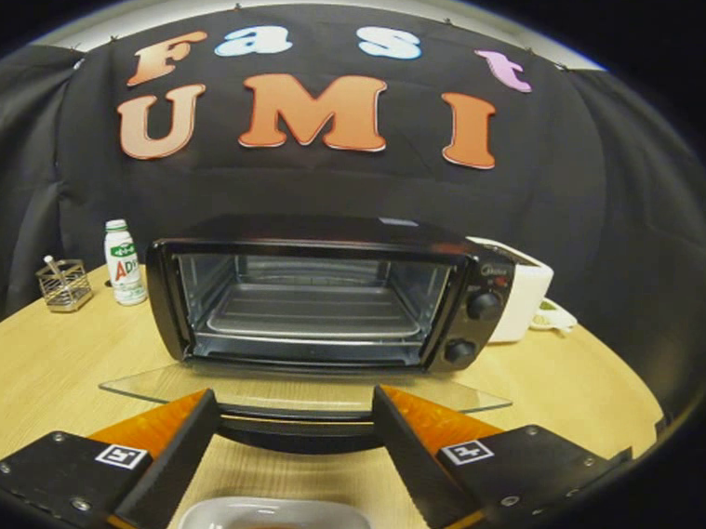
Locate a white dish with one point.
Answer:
(273,527)

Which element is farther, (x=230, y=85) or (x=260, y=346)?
(x=230, y=85)

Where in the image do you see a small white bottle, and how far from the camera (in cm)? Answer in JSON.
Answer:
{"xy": [125, 263], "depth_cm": 42.6}

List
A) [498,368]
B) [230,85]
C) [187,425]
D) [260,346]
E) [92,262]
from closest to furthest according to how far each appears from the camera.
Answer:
1. [187,425]
2. [260,346]
3. [498,368]
4. [230,85]
5. [92,262]

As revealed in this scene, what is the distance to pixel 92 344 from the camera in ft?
1.04

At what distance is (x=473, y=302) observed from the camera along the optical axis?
0.28 metres

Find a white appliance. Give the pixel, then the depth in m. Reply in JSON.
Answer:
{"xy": [525, 297], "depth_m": 0.405}

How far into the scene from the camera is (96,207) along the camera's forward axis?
72.5 cm

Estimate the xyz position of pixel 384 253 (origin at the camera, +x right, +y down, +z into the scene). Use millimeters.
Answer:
(29, -12, 277)

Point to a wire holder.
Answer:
[65,284]

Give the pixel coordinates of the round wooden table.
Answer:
(35,376)

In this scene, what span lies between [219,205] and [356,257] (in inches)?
25.17

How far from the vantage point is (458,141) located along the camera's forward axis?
73.3cm

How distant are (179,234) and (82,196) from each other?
2.886ft

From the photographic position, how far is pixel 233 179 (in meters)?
0.75

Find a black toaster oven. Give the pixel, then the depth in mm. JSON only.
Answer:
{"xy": [334, 292], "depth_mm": 440}

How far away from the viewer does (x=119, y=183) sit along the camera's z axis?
711 mm

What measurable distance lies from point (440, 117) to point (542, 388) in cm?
74.2

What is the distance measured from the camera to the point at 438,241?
32.4 centimetres

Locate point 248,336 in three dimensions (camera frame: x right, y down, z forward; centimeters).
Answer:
(-10.5, 8.4, 28.9)

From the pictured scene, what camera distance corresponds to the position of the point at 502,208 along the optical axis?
0.80 metres

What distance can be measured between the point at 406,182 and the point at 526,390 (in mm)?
623

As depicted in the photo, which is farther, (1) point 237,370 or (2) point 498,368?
(2) point 498,368
